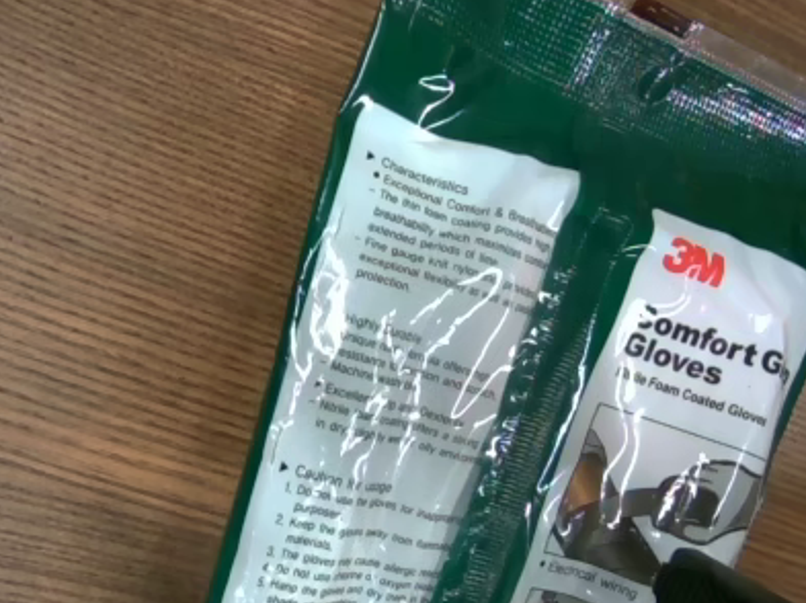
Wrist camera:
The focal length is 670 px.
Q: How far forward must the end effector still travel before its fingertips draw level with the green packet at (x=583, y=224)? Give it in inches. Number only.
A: 3.1
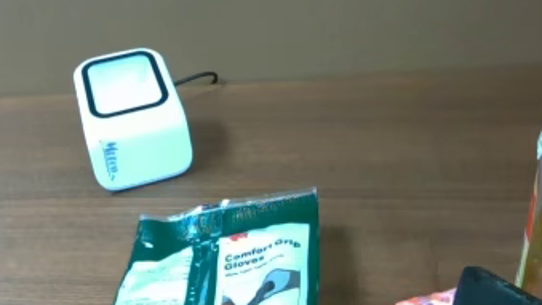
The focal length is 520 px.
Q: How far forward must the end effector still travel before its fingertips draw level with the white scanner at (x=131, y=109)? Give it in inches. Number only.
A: 13.6
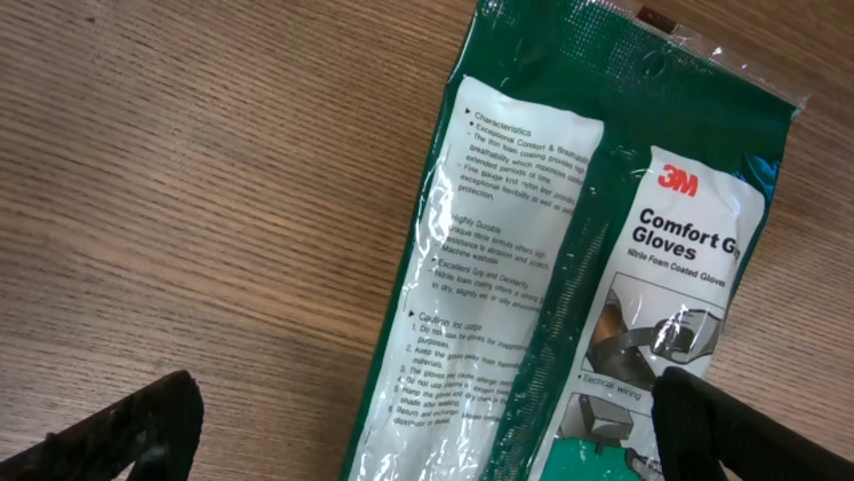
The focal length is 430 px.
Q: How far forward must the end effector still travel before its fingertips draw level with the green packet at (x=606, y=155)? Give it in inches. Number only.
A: 3.1
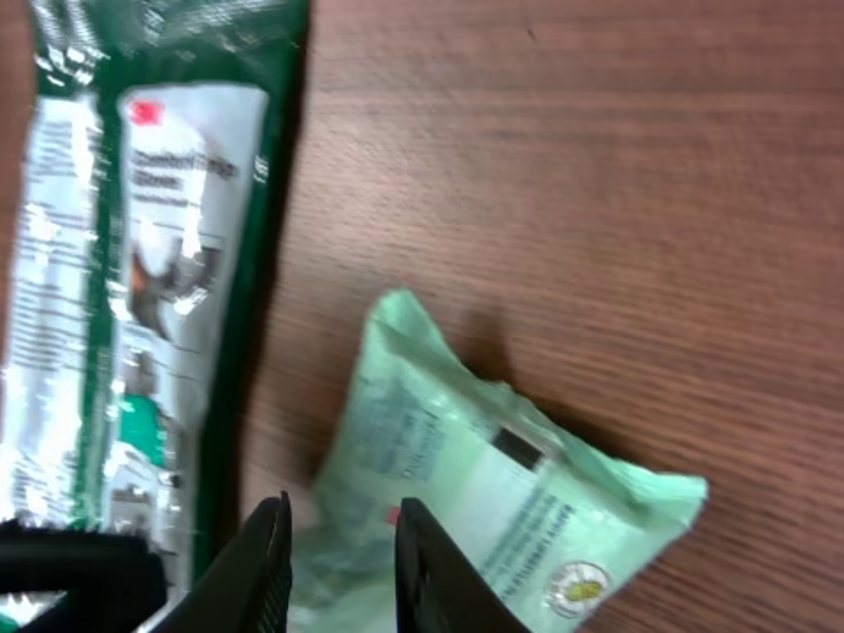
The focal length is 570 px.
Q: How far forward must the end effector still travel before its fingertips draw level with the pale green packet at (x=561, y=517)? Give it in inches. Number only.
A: 0.7
